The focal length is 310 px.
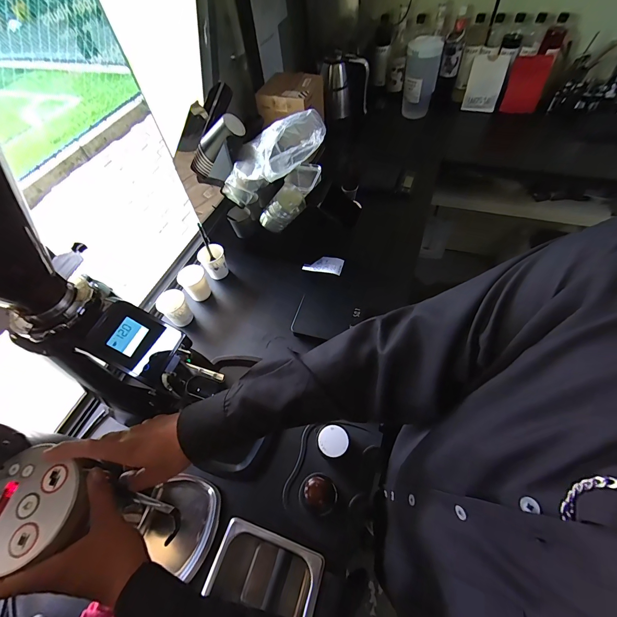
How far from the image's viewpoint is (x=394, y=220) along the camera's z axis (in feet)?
6.130

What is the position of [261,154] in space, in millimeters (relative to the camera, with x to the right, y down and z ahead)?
(-94, -308, 626)

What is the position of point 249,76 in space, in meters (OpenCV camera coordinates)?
(-0.194, -0.760, 1.029)

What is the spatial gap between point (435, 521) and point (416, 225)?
1.807 m

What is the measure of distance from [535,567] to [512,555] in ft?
0.065

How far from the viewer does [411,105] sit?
1279 mm

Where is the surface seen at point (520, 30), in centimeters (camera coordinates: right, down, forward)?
(77.4, -101.9, 114.7)

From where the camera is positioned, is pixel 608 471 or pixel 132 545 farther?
pixel 132 545

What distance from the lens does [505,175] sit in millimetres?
1139

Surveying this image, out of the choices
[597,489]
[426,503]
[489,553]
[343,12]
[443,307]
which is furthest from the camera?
[343,12]

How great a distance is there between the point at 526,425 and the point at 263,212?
688 mm

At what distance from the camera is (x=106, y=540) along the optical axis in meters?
0.348

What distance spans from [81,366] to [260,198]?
746mm

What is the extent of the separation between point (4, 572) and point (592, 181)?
1.667 meters

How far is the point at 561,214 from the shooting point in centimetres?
129.1

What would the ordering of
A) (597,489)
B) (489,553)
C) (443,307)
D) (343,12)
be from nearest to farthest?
1. (597,489)
2. (489,553)
3. (443,307)
4. (343,12)

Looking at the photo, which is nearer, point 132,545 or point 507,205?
point 132,545

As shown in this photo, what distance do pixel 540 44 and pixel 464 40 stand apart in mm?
295

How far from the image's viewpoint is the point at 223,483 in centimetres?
59.4

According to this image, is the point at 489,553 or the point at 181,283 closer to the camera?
the point at 489,553

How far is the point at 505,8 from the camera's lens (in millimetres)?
1058

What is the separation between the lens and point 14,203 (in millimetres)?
334

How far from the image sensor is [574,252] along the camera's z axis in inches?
8.95
